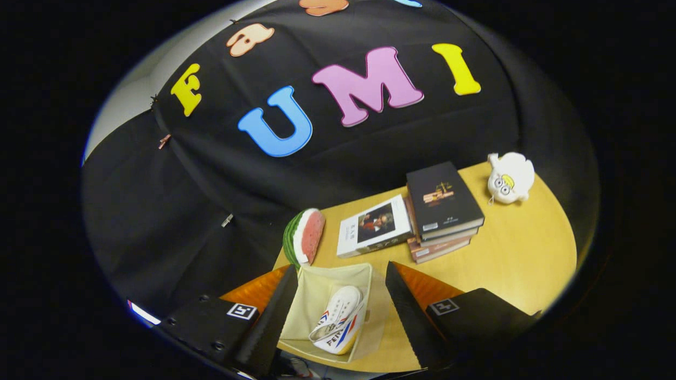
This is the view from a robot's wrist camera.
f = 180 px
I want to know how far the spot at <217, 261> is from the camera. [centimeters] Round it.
80
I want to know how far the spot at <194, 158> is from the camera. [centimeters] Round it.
81
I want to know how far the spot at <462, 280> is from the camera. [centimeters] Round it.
31
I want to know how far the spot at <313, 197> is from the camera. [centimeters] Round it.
95
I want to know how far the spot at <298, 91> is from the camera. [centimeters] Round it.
60
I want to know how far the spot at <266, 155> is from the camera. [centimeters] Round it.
82
